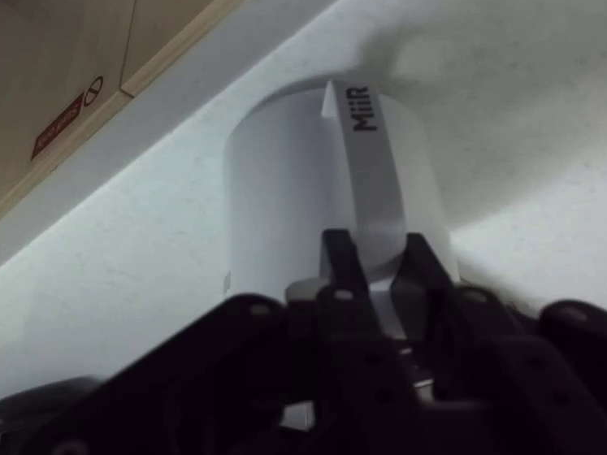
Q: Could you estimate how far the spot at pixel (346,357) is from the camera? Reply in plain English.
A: Roughly 10.0 cm.
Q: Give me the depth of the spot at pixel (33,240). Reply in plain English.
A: 31.3 cm from the camera.
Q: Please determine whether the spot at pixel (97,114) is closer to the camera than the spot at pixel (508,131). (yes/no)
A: no
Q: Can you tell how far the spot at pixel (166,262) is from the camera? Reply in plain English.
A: The depth is 33.5 cm.
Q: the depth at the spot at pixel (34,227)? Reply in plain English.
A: Around 31.8 cm.
